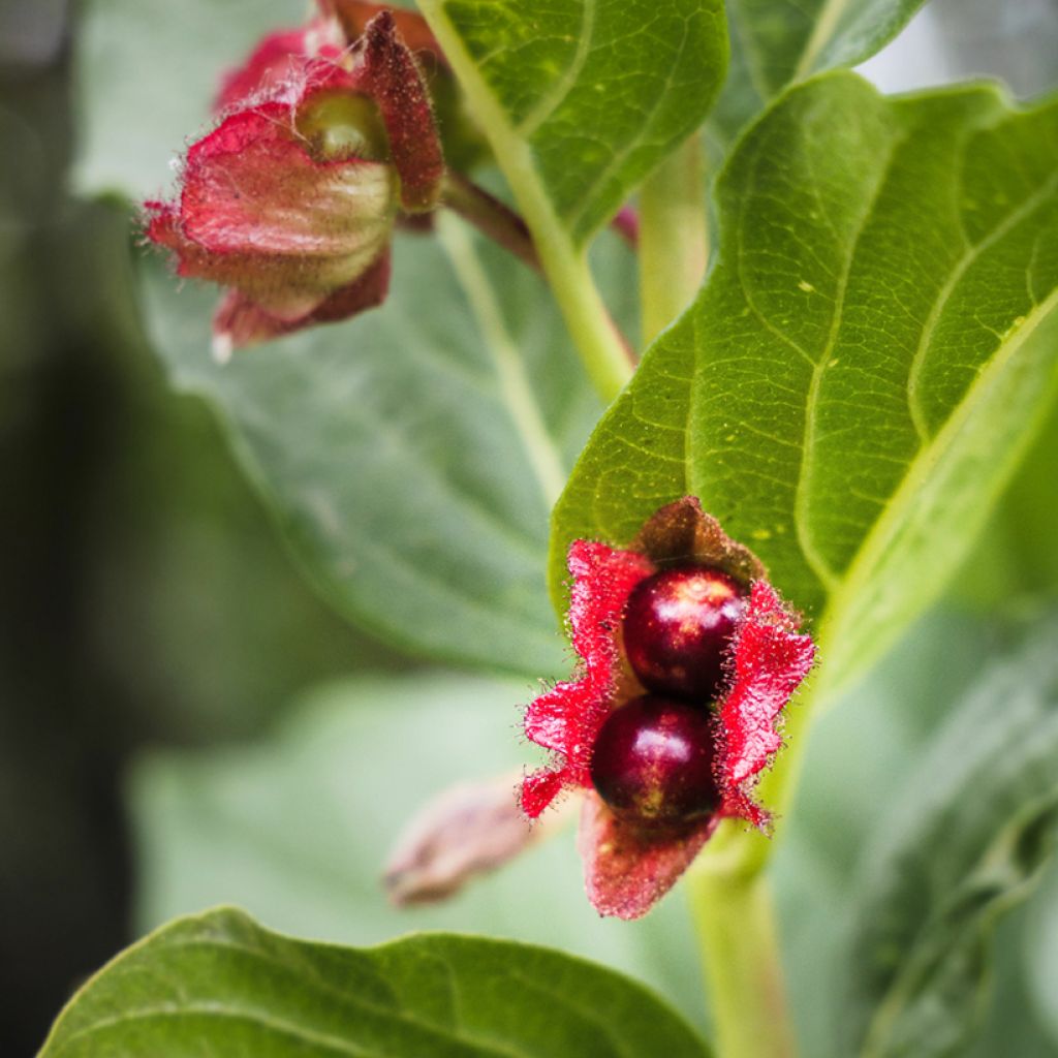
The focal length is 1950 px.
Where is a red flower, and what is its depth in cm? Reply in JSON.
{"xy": [617, 685], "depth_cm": 13.1}
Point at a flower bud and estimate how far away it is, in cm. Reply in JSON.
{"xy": [305, 185], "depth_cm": 13.4}
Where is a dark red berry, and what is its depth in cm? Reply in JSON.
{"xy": [682, 629], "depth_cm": 12.9}
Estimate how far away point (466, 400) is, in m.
0.199
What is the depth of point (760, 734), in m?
0.125
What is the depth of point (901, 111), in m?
0.120
